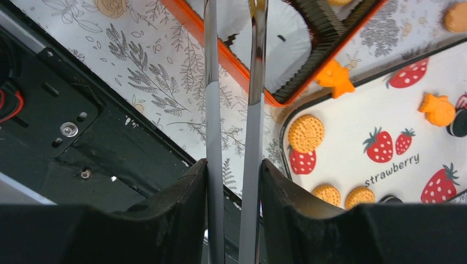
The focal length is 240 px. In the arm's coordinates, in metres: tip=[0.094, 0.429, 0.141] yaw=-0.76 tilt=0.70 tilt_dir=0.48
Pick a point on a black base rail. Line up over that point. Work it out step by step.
Black base rail: pixel (50, 110)
Spot straight below the gripper: (234, 163)
Offset right in the picture ≈ -0.147 m
Offset up in the picture ≈ 0.026 m
Picture right, in the arm's axes = (cos(yaw), sin(yaw)) = (cos(-0.76), sin(-0.76)) = (0.725, -0.689)
Picture up, in the arm's axes = (-sin(yaw), cos(yaw)) = (0.689, 0.725)
Move = offset right × picture right + offset up × picture up = -0.147 × (0.725, -0.689) + 0.026 × (0.689, 0.725) = (-0.089, 0.120) m
Goal = tip + move = (0.094, 0.429) + (-0.089, 0.120) = (0.005, 0.549) m
Distance to move = √((-0.089)² + 0.120²) = 0.149 m
Lined up before moving (within 0.02 m)? 0.149 ≥ 0.02, so no
